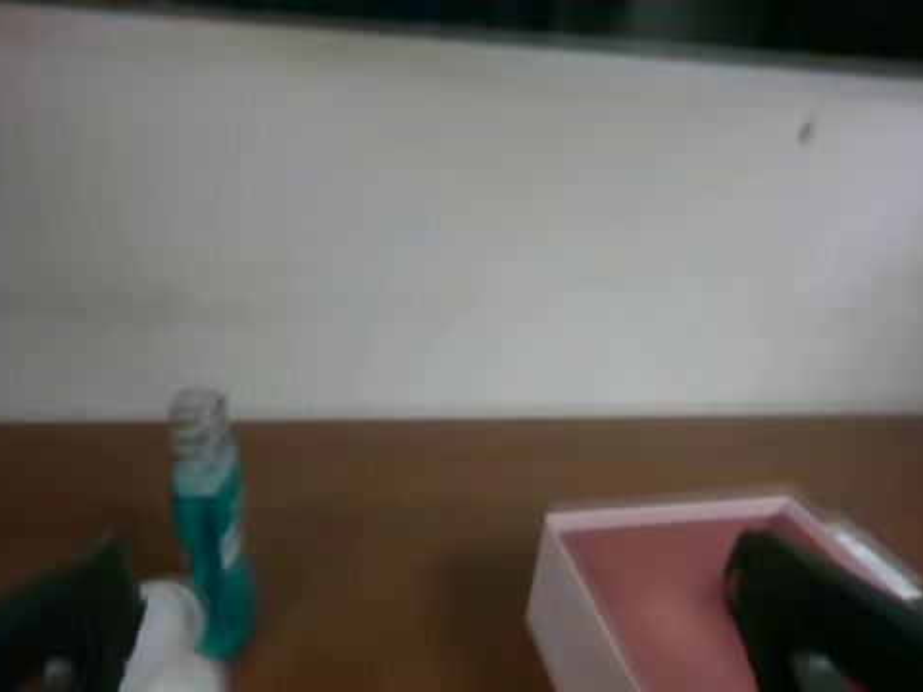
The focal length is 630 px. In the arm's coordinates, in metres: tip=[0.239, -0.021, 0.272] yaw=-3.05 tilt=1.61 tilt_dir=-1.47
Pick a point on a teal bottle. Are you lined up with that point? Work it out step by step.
Teal bottle: pixel (206, 489)
Spot straight below the gripper: below the picture
Gap right in the picture ~ -0.122 m
Gap up in the picture ~ 0.216 m
Picture right, in the arm's axes = (cos(yaw), sin(yaw)) = (cos(-3.05), sin(-3.05)) = (-0.996, -0.091)
Picture up, in the arm's axes = (-sin(yaw), cos(yaw)) = (0.091, -0.996)
Move = gap right * picture right + gap up * picture up = -0.122 * (-0.996, -0.091) + 0.216 * (0.091, -0.996) = (0.141, -0.204) m
Goal = tip + move = (0.239, -0.021) + (0.141, -0.204) = (0.380, -0.225) m
Length of the move = sqrt(0.141**2 + (-0.204)**2) = 0.248 m
Lined up (within 0.02 m)? 0.248 >= 0.02, so no
